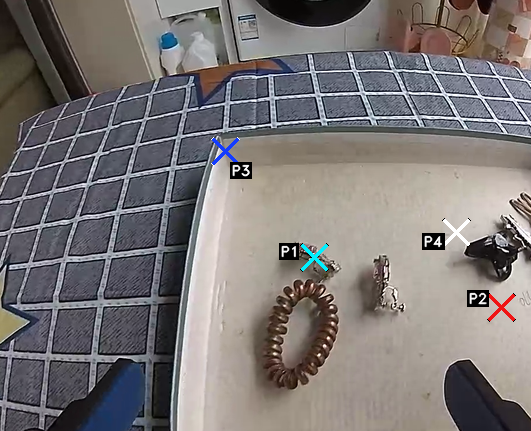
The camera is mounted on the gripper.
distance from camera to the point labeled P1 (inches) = 8.3
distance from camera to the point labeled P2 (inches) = 7.3
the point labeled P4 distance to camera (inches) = 8.8
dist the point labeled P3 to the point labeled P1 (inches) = 4.4
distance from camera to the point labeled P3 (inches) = 10.6
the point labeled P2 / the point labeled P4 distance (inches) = 2.4
